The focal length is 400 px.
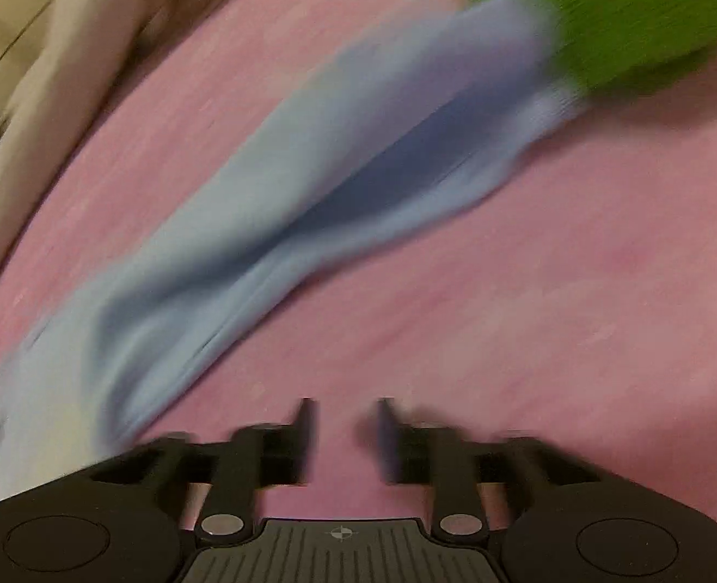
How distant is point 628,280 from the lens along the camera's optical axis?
0.501 ft

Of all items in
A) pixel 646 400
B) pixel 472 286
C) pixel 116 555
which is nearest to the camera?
pixel 116 555

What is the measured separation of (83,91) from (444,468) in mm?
642

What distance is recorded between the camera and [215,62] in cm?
35.4

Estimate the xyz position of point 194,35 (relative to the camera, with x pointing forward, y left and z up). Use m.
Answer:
(0.413, 0.207, 0.340)

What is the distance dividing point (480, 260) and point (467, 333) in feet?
0.116

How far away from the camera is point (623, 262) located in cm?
15.6

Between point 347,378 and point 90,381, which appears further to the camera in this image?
point 90,381

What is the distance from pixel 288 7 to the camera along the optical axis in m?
0.345

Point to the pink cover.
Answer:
(558, 286)

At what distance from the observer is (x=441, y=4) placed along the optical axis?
10.19 inches

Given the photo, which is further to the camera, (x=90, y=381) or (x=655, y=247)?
(x=90, y=381)

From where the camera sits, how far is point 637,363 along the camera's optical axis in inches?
5.51

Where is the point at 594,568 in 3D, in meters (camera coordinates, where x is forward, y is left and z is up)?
(0.040, -0.035, -0.039)

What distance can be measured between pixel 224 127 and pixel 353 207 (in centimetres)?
17.2

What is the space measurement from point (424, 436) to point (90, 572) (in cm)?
7.7

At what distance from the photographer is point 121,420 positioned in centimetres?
22.9

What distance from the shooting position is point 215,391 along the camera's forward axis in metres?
0.210
